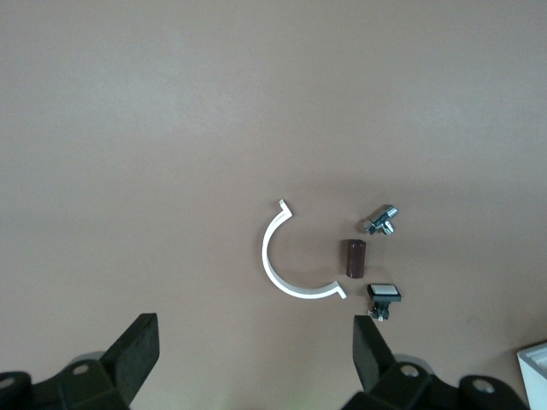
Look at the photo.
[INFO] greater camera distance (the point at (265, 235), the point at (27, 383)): the point at (265, 235)
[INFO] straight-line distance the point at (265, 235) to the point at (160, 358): 31.6 centimeters
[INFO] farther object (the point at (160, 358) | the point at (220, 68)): the point at (160, 358)
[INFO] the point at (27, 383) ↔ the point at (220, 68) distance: 49.1 centimeters
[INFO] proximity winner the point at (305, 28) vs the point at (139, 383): the point at (139, 383)
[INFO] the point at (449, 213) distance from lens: 56.3 centimeters
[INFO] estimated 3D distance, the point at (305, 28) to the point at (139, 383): 51.3 centimeters
